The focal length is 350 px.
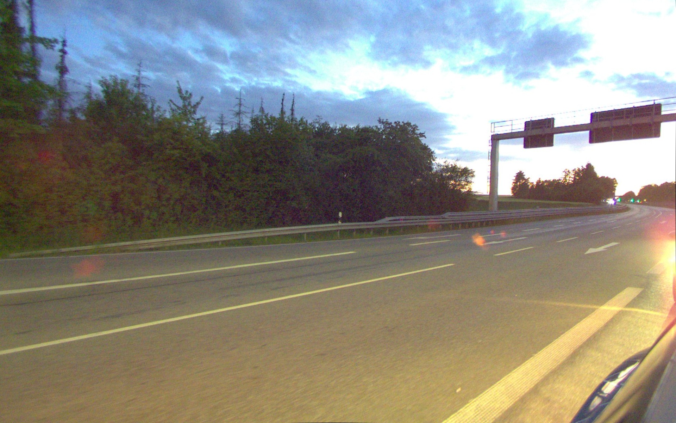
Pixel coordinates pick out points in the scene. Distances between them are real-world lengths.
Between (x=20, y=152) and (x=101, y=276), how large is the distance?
9.68m

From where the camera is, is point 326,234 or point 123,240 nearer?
point 123,240

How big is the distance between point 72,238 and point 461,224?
85.2 feet

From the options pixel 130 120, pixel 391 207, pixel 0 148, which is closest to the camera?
pixel 0 148

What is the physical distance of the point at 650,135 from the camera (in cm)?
2407

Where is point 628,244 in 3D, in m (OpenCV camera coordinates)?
(11.10, 1.32, 13.13)

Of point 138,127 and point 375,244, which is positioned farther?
point 138,127

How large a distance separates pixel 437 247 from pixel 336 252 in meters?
3.82

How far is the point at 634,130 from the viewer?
24.7 m

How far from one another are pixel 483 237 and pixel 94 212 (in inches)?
691

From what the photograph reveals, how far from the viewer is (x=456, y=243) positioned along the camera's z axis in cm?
1382

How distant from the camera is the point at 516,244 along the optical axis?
13040 millimetres

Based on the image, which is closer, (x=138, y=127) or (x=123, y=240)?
(x=123, y=240)

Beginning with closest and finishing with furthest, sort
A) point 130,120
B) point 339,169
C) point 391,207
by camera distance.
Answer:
point 130,120 → point 339,169 → point 391,207

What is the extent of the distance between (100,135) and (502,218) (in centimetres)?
2986

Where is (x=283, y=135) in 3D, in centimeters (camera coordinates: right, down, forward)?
(-271, -376, 1891)

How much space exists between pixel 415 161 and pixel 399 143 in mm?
2421

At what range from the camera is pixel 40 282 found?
7005 mm

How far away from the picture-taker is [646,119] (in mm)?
23548

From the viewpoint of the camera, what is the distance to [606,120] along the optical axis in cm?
2507

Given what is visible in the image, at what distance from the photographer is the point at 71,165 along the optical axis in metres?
14.8

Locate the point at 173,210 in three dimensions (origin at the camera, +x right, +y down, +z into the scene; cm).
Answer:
(-779, 13, 1702)

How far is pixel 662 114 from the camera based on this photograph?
22938mm
